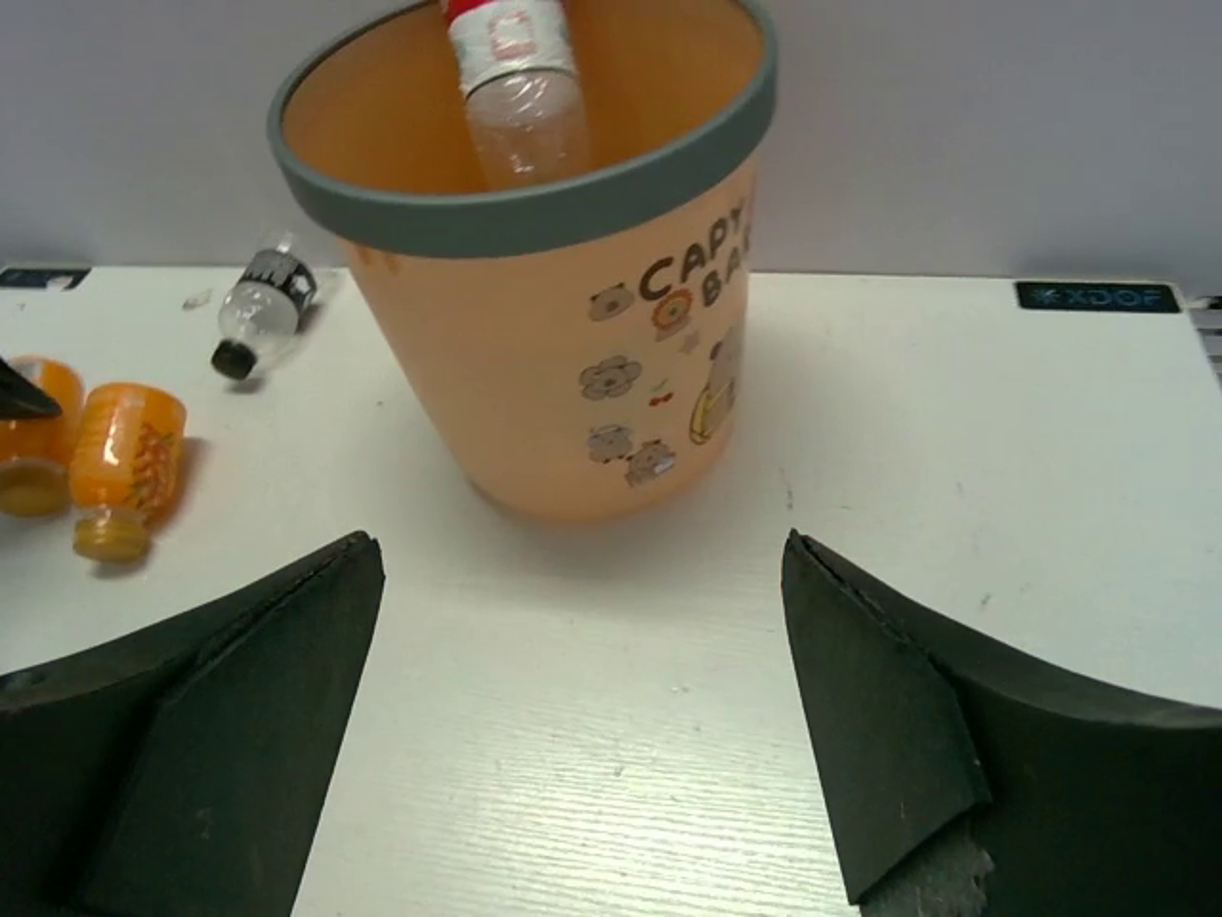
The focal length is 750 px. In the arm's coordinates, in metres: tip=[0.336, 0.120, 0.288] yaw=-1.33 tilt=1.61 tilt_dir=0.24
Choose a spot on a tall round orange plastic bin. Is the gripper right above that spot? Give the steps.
Tall round orange plastic bin: pixel (562, 319)
Going straight down, the gripper lands at: (677, 878)
Error right in the picture ≈ -0.029 m
Error up in the picture ≈ 0.186 m
Picture right, in the arm's axes = (cos(yaw), sin(yaw)) = (cos(-1.33), sin(-1.33)) = (0.238, -0.971)
Picture up, in the arm's axes = (-sin(yaw), cos(yaw)) = (0.971, 0.238)
Move = error right × picture right + error up × picture up = -0.029 × (0.238, -0.971) + 0.186 × (0.971, 0.238) = (0.174, 0.072) m
Goal = tip + move = (0.336, 0.120) + (0.174, 0.072) = (0.510, 0.192) m
Distance to move = √(0.174² + 0.072²) = 0.188 m
Lined up (within 0.02 m)? 0.188 ≥ 0.02, so no
